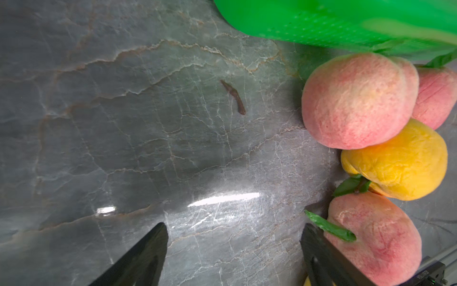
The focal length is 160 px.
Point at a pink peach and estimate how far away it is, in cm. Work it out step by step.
Pixel: (359, 96)
Edge pixels: (356, 54), (364, 147)
Size in pixels = √((364 - 356)² + (147 - 54)²) = 93 px
Actual size ≈ 6.3 cm
Depth = focal length · actual size / size in pixels = 160 · 6.3 / 93 = 10.8 cm
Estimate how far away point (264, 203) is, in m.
0.157
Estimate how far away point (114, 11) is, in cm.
9.7
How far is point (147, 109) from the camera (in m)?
0.109
